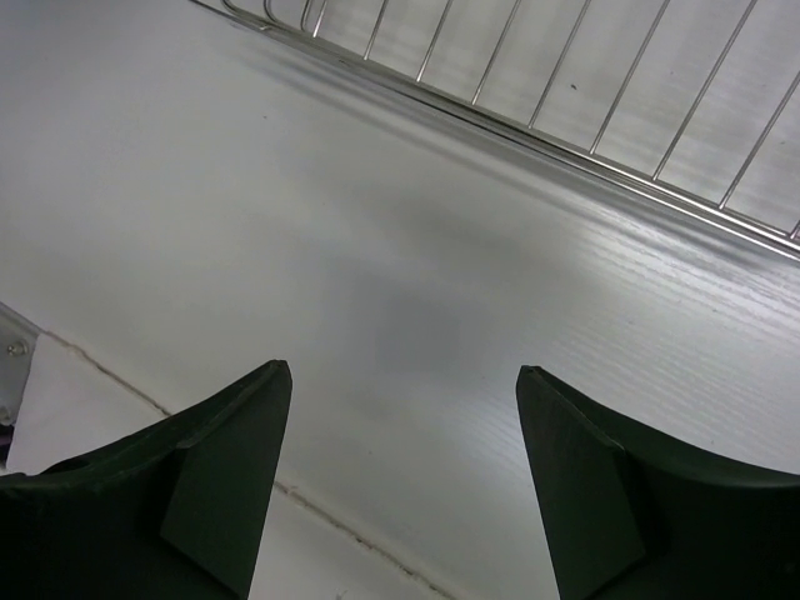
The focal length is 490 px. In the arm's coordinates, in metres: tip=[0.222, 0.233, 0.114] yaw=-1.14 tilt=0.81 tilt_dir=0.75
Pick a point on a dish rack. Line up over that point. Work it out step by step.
Dish rack: at (695, 138)
Where the gripper would land: (476, 322)
Offset right in the image: about 0.104 m
Offset up in the image: about 0.091 m
Image right, in the arm's axes = (cos(yaw), sin(yaw)) = (cos(-1.14), sin(-1.14)) = (0.418, -0.909)
Image up, in the arm's axes = (-sin(yaw), cos(yaw)) = (0.909, 0.418)
Move = offset right * image right + offset up * image up = 0.104 * (0.418, -0.909) + 0.091 * (0.909, 0.418) = (0.126, -0.056) m
New position = tip + move = (0.222, 0.233) + (0.126, -0.056) = (0.348, 0.177) m
Length of the move = sqrt(0.126^2 + (-0.056)^2) = 0.138 m
Lined up before the move (within 0.02 m)? 0.138 >= 0.02, so no
